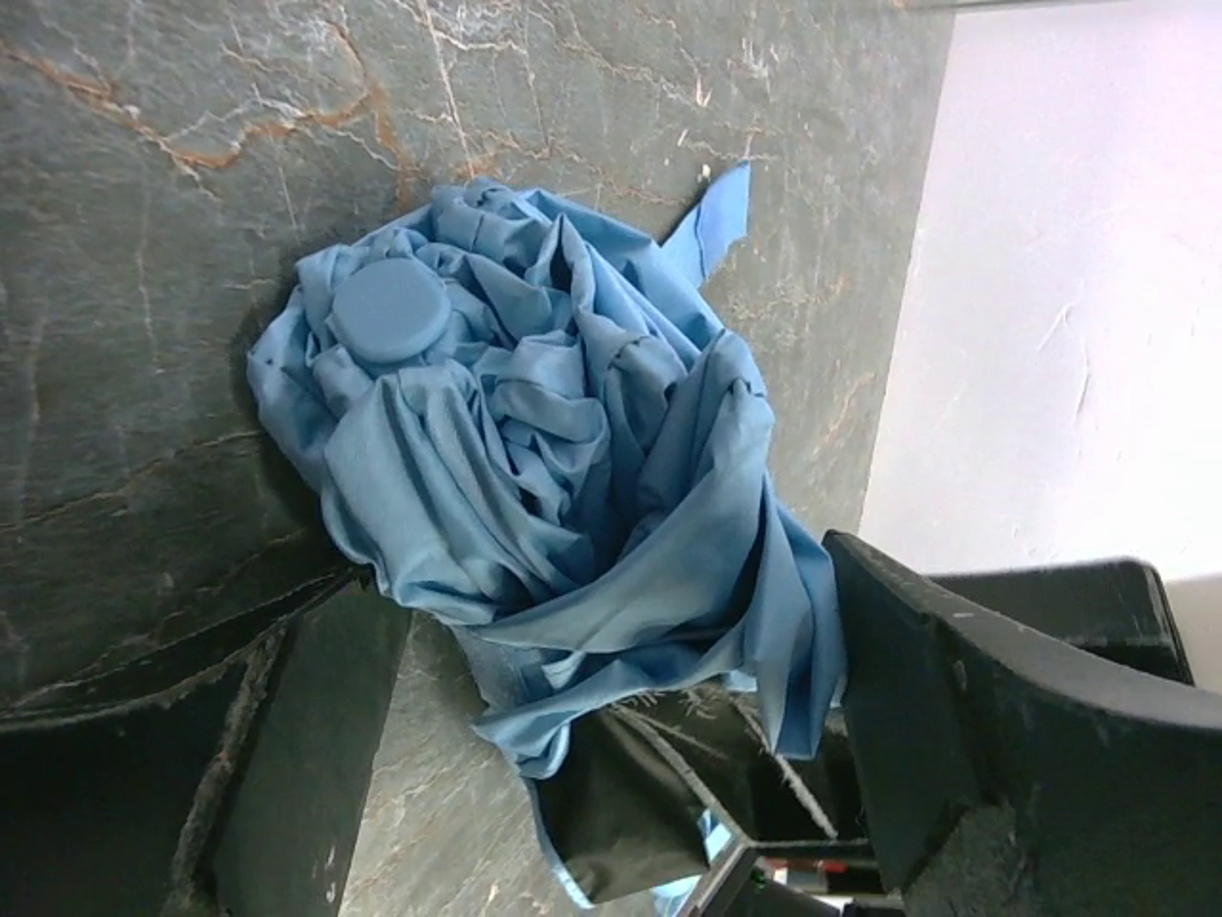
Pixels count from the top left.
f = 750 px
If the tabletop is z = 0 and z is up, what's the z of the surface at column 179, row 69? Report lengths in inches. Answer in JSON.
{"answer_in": 0.0}
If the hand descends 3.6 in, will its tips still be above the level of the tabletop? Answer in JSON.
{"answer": false}
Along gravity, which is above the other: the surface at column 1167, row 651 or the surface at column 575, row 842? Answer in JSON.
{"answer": "surface at column 1167, row 651"}
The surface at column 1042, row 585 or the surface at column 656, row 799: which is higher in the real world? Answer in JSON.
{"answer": "surface at column 1042, row 585"}
